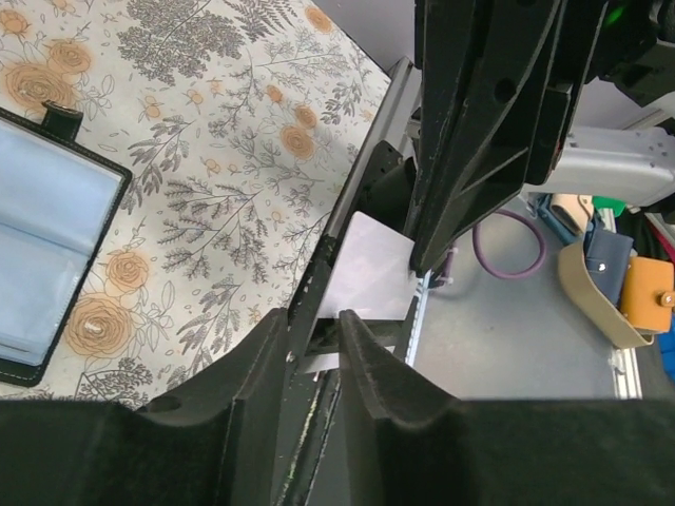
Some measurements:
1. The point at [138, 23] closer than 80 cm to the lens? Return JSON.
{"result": true}
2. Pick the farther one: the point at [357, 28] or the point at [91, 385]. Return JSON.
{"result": "point at [357, 28]"}
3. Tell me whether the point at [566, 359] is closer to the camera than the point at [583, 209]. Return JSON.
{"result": true}
